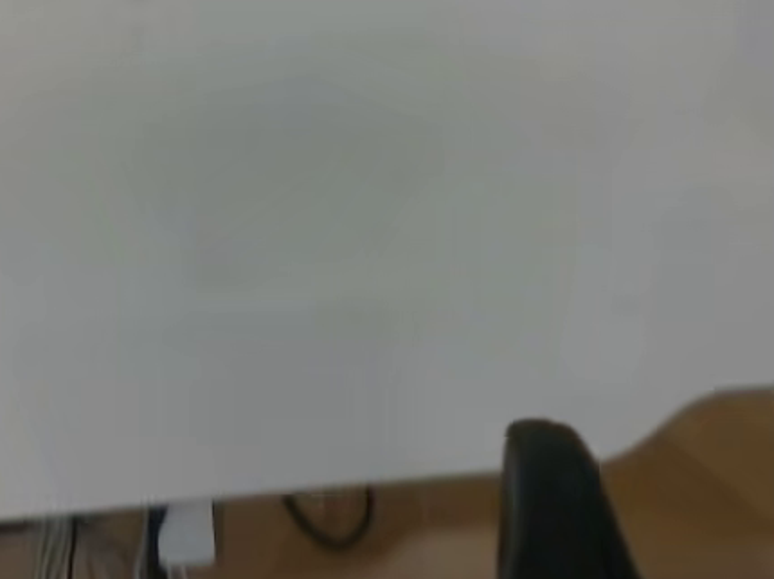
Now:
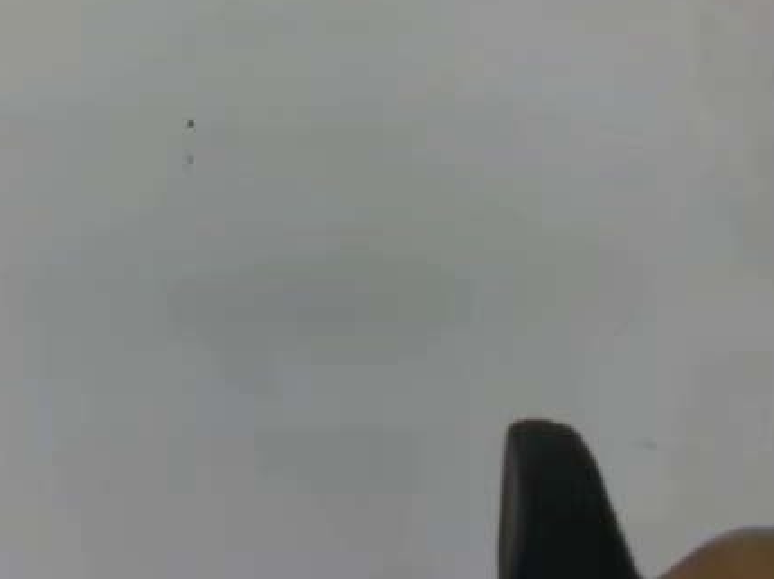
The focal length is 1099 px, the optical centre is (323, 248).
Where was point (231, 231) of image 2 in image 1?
[195, 115]
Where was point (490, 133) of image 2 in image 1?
out of view
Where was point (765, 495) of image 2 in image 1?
[749, 353]
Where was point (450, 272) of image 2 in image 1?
[426, 146]
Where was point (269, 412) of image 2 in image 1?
[249, 303]
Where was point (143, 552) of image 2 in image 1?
[133, 450]
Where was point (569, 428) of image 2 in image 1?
[553, 300]
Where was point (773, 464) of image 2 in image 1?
[756, 322]
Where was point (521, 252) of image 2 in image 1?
[497, 120]
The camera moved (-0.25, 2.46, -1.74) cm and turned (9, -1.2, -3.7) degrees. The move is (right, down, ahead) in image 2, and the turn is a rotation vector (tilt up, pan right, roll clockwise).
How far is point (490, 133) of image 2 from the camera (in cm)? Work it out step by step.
In image 1: out of view, so can't triangulate
Estimated depth ≈ 55.3 cm
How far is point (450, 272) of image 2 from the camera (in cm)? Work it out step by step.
In image 1: (426, 146)
Lens distortion: small
Corrected for the turn = (426, 146) rotated by (-9, 1.2, 3.7) degrees = (450, 326)
Parallax in y = 326 - 272 = 54 px
Pixels from centre = 326 - 248 = 78 px
Depth = (focal length * move down - pixels from centre * move ahead) / parallax = (1099 * 2.46 - 78 * (-1.74)) / 54 = (2703.54 - (-135.72)) / 54 = 2839.26 / 54 = 52.6 cm
